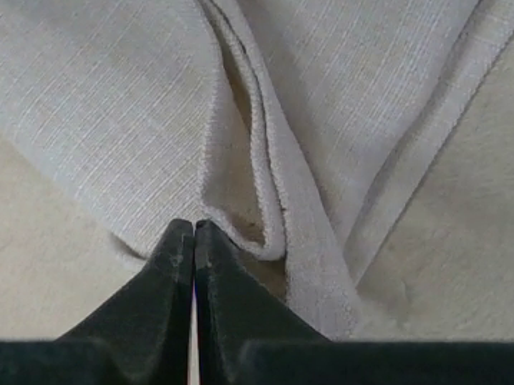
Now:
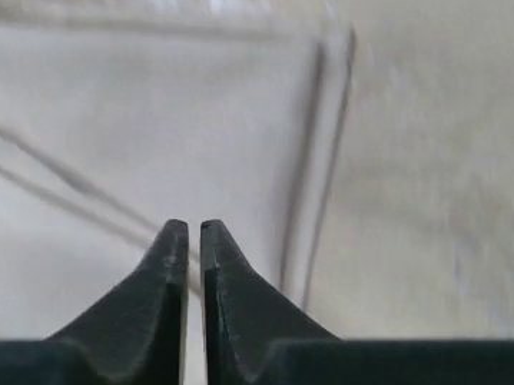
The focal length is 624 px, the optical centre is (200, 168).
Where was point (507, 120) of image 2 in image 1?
out of view
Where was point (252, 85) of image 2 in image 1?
out of view
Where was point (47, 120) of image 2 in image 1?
out of view
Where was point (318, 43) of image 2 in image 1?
out of view
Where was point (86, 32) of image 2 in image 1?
out of view
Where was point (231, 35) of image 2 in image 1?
out of view
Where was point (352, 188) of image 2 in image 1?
out of view
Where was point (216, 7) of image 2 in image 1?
out of view
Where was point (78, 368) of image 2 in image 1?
on the gripper
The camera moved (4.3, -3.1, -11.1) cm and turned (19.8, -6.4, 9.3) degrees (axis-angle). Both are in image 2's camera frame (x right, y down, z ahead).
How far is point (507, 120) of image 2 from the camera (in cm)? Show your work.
Same point in image 1: out of view, so can't triangulate
Depth ≈ 21.4 cm
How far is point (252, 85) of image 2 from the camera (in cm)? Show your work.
Same point in image 1: out of view, so can't triangulate
Depth ≈ 26.4 cm
